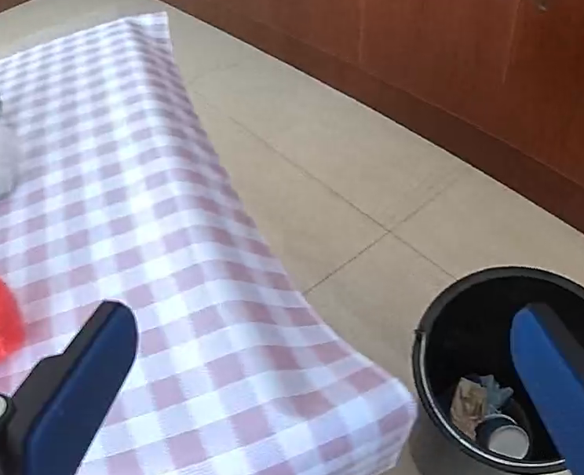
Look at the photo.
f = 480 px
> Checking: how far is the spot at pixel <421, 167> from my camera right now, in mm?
roughly 1007 millimeters
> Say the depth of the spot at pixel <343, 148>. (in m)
roughly 1.06 meters
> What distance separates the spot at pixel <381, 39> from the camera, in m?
roughly 0.99 meters
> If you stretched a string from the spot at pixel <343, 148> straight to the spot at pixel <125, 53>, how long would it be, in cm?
roughly 68 centimeters
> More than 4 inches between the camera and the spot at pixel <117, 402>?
yes
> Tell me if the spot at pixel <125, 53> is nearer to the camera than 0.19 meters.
no
